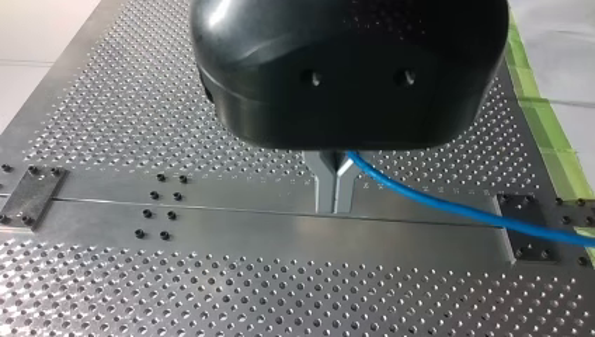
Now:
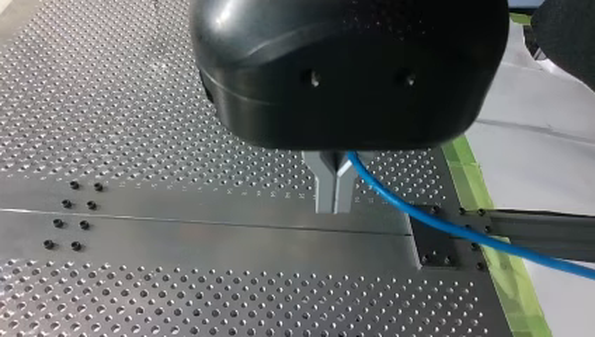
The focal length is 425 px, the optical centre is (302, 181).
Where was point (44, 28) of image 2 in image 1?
[126, 30]
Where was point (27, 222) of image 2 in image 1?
[119, 213]
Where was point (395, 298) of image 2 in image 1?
[487, 294]
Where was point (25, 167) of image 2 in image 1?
[115, 161]
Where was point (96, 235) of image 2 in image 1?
[182, 225]
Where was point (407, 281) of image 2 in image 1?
[501, 276]
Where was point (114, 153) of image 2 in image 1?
[196, 147]
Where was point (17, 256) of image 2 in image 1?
[111, 244]
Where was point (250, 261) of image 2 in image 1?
[331, 252]
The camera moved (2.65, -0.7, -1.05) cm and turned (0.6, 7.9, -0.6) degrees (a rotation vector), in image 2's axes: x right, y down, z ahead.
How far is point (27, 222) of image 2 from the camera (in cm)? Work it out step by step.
In image 1: (119, 213)
Lens distortion: small
Without the rotation = (119, 213) rotated by (-0.6, -7.9, 0.6) degrees = (44, 218)
Shift in x = 44 - 27 = 17 px
Pixels from centre = 44 - 302 = -258 px
Depth = (focal length * move right - pixels from centre * move ahead) / shift = (425 * 2.65 - (-258) * (-1.05)) / 17 = (1126.25 - 270.9) / 17 = 855.35 / 17 = 50.3 cm
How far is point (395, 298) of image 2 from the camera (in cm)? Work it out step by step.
In image 1: (487, 294)
Lens distortion: small
Without the rotation = (487, 294) rotated by (-0.6, -7.9, 0.6) degrees = (420, 295)
Shift in x = 420 - 395 = 25 px
Pixels from centre = 420 - 302 = 118 px
Depth = (focal length * move right - pixels from centre * move ahead) / shift = (425 * 2.65 - 118 * (-1.05)) / 25 = (1126.25 - (-123.9)) / 25 = 1250.15 / 25 = 50.0 cm
